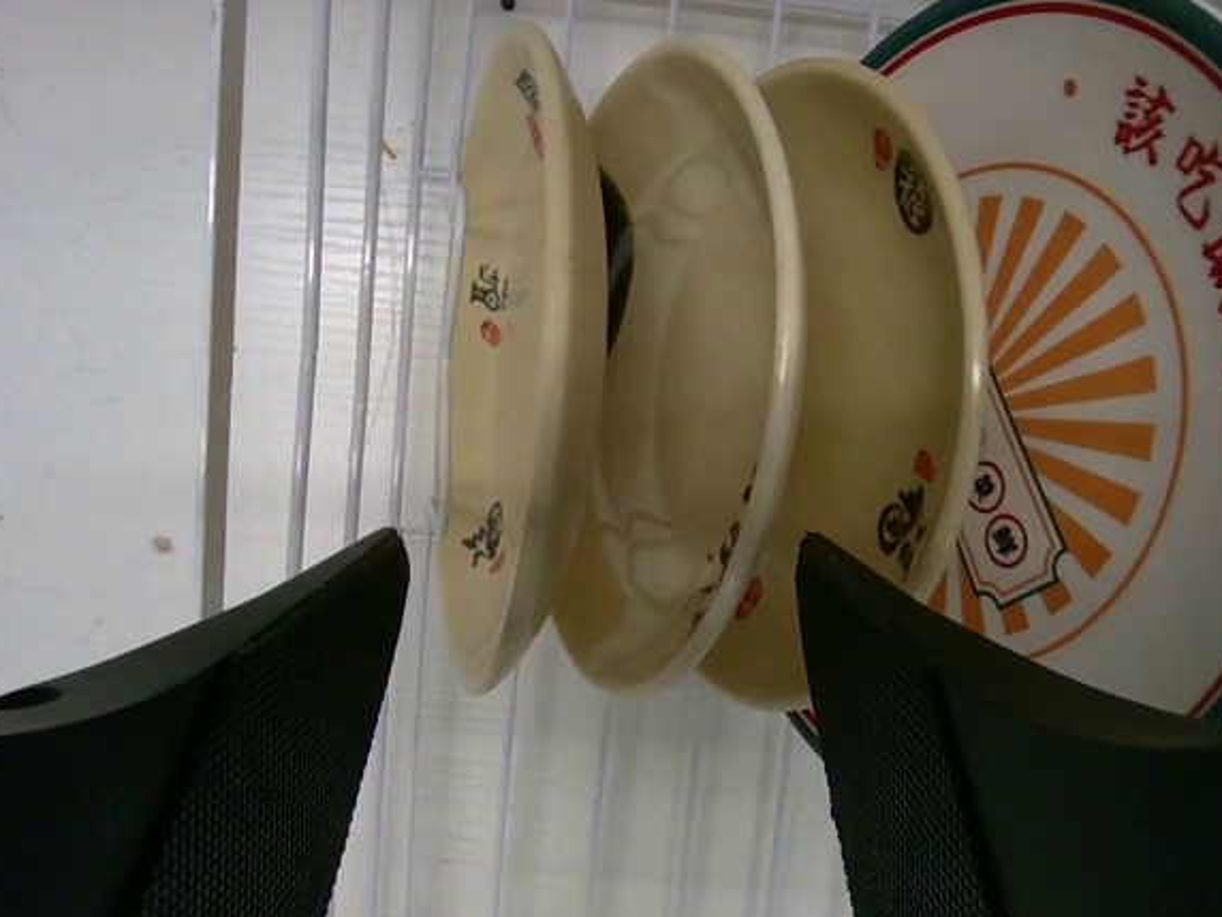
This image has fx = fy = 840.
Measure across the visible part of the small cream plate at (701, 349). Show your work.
Real size ≈ 12.7 cm
Opposite edges: (663, 684), (712, 49)
Size in pixels = √((712 - 663)² + (684 - 49)²) = 637 px
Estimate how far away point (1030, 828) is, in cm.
6.2
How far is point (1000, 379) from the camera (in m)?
0.180
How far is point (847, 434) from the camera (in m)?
0.187
